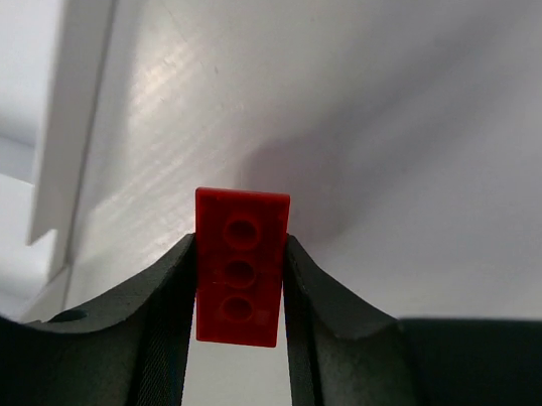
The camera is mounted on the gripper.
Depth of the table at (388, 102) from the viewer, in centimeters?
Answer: 16.2 centimeters
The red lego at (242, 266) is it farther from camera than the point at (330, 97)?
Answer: No
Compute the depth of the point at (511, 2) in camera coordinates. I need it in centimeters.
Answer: 14.8 centimeters
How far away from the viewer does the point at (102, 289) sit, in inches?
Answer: 7.7 inches
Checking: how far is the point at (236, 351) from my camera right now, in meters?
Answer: 0.208 meters
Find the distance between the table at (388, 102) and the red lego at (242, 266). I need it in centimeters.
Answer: 8.9 centimeters
